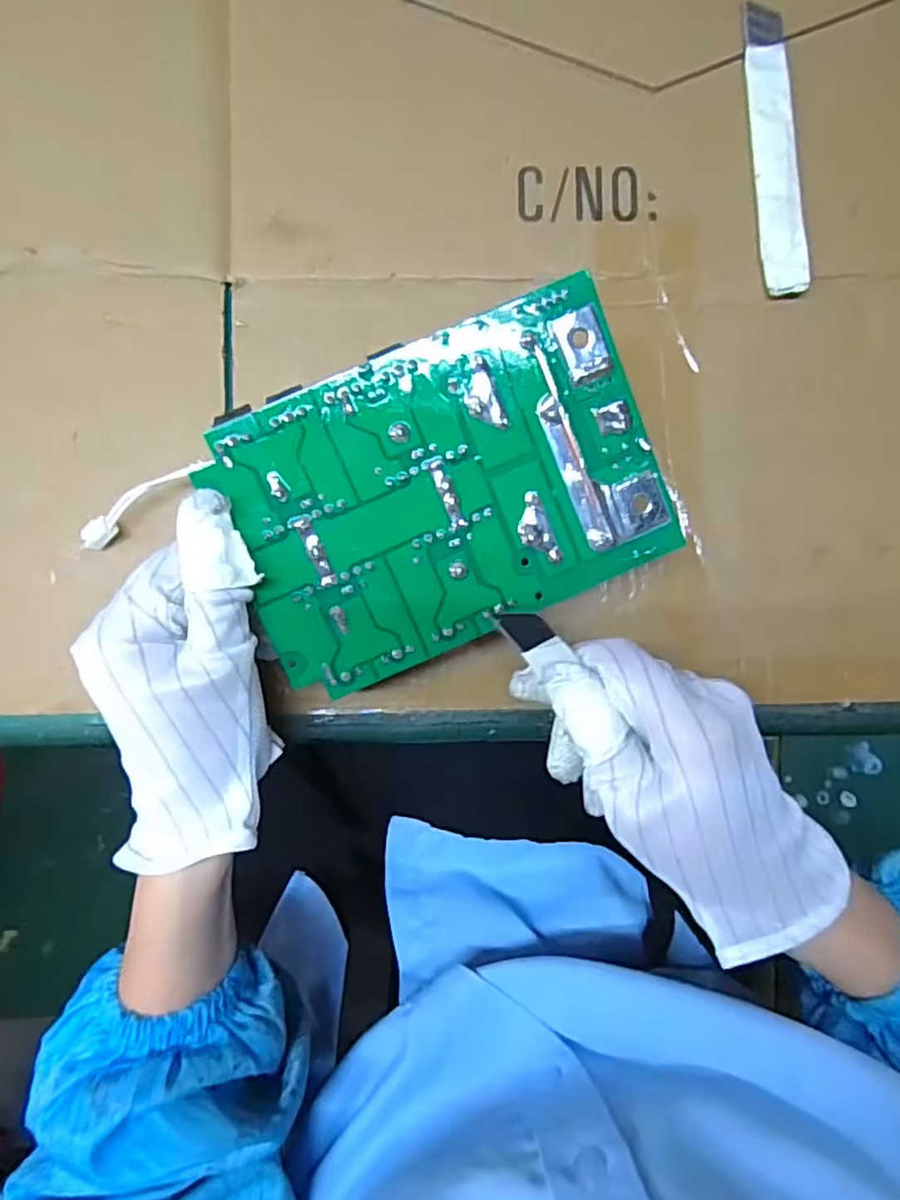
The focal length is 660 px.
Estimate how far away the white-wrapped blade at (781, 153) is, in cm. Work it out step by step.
Endpoints: (757, 3), (788, 298)
Actual size: about 13.8 cm
Size in the image = sqrt((788 - 757)^2 + (298 - 3)^2) = 297 px
Distance from the camera = focal length * actual size / size in the image = 660 * 13.8 / 297 = 30.7 cm
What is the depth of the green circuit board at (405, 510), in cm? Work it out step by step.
Endpoints: (254, 597), (646, 430)
Actual size: about 16.4 cm
Size in the image = sqrt((646 - 254)^2 + (597 - 430)^2) = 426 px
Distance from the camera = focal length * actual size / size in the image = 660 * 16.4 / 426 = 25.4 cm
